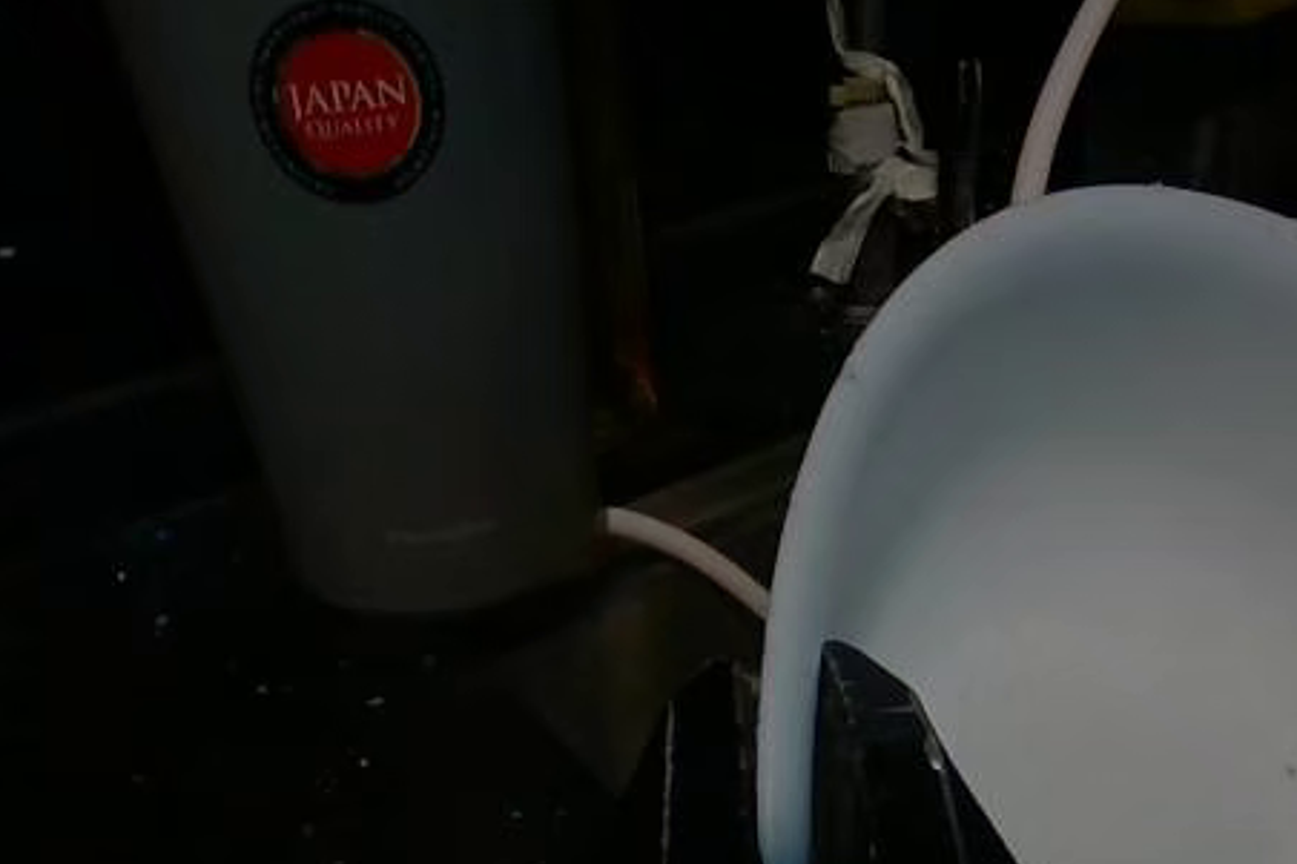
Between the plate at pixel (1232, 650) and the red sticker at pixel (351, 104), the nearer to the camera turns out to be the plate.
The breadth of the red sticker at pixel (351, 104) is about 1.8 in.
